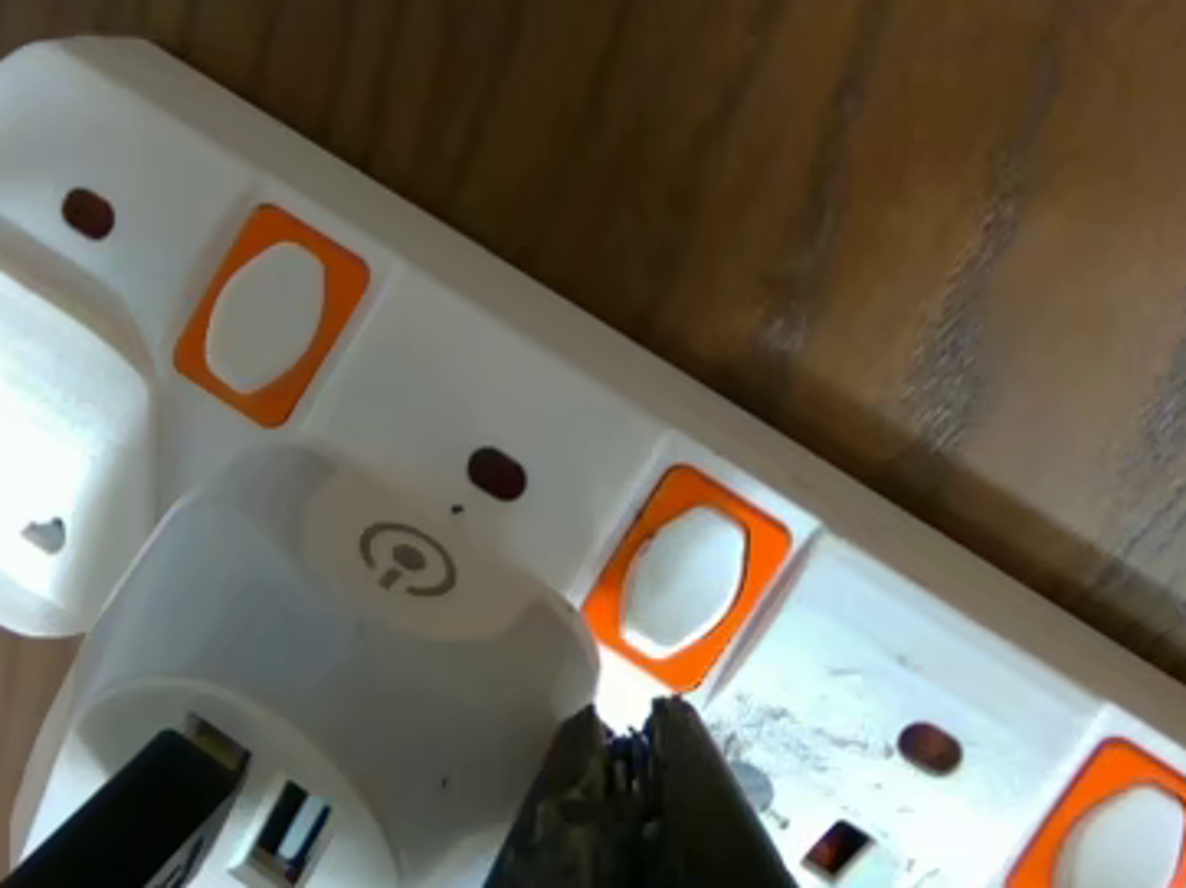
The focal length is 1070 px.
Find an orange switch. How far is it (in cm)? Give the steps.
Location: (276, 312)
Opposite edges: (218, 398), (321, 235)
Apparent span = √((321 − 218)² + (398 − 235)²) = 193 px
Actual span ≈ 2.2 cm
Distance = focal length × actual span / apparent span = 1070 × 2.2 / 193 = 12.2 cm
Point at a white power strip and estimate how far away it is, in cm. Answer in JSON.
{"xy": [152, 303], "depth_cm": 12.3}
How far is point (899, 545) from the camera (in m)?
0.122
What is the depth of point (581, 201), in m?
0.132
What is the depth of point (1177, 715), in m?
0.119
